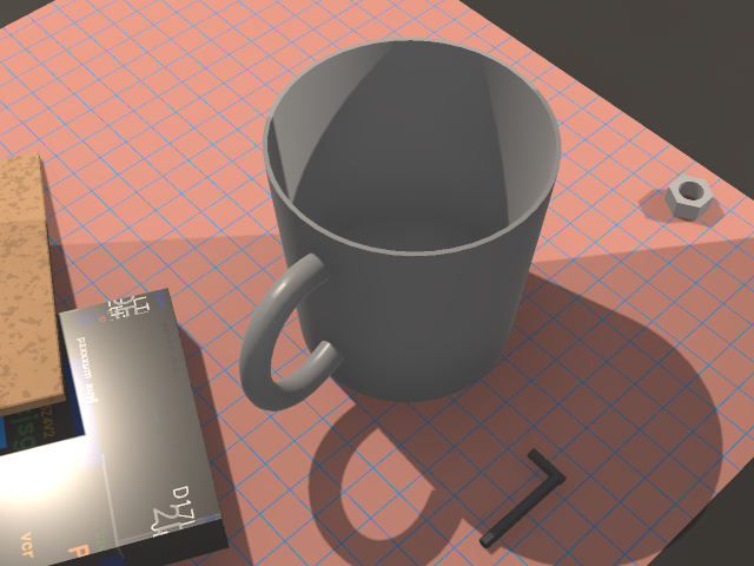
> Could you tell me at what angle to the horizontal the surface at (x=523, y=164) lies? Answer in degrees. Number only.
86
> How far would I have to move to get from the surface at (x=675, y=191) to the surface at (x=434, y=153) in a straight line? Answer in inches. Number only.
4.2
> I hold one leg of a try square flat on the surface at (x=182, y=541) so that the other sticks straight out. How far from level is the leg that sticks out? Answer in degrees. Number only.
0
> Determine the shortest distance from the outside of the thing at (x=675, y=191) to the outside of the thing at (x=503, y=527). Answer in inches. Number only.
5.0
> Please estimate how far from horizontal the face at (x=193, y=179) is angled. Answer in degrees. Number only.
0
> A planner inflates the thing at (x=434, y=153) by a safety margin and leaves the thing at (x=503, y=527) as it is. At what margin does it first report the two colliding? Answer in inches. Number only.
1.4
